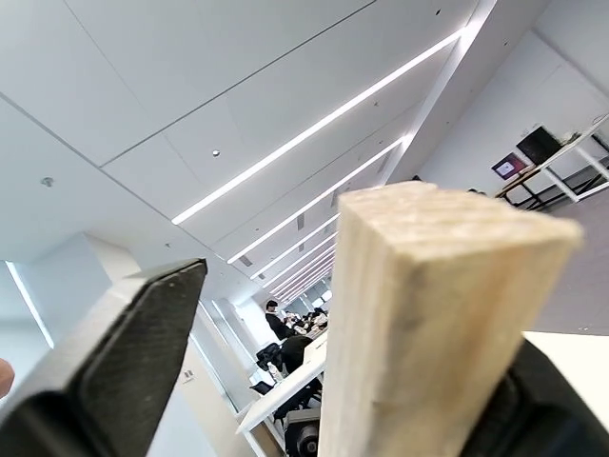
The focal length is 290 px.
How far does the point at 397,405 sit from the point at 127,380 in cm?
6.1

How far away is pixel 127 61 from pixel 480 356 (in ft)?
6.800

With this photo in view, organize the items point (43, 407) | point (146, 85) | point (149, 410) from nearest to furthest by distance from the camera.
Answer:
point (43, 407)
point (149, 410)
point (146, 85)

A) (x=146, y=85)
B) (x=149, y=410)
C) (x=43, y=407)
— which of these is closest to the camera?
(x=43, y=407)

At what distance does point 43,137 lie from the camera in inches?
64.38

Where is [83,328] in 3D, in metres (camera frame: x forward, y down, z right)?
(0.060, 0.017, -0.046)

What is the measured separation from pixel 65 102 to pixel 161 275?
209.6 centimetres

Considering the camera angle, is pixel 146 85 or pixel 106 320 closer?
pixel 106 320

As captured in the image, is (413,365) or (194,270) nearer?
(413,365)

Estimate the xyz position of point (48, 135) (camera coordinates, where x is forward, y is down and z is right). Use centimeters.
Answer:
(164.1, -63.2, -145.7)

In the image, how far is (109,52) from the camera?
1.490 metres

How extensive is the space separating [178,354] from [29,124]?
7.100 feet

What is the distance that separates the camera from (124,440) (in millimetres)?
63

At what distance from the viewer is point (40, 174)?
1795mm

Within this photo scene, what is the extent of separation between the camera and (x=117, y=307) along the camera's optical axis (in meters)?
0.064

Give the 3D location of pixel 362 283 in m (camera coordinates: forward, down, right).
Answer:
(0.072, 0.009, 0.015)

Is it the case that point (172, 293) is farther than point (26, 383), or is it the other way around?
point (172, 293)

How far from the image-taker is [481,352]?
61 mm

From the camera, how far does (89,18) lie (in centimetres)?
132.8

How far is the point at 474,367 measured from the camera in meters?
0.061

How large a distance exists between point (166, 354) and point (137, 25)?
1.969 meters

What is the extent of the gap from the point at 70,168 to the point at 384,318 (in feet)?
7.976

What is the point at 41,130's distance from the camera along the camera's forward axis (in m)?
1.598
